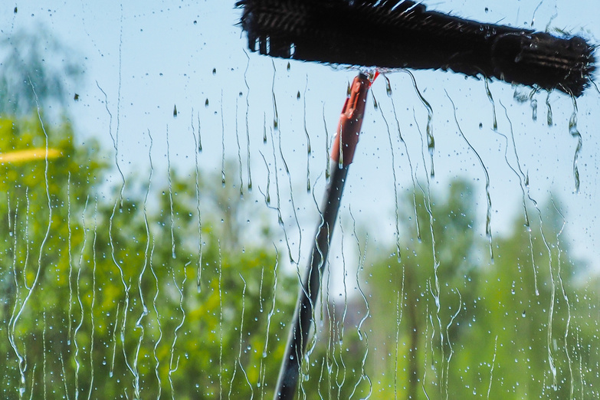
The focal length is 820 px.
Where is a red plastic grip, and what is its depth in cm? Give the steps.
Location: (351, 121)
Edge pixels: (339, 162), (363, 74)
Size in pixels = sqrt((363 - 339)**2 + (162 - 74)**2) = 91 px
True size ~ 11.0 cm
Distance from the camera = focal length * true size / size in pixels = 820 * 11.0 / 91 = 99.1 cm
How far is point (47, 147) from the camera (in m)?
1.03
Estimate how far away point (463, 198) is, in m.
1.10
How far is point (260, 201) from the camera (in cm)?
103.9
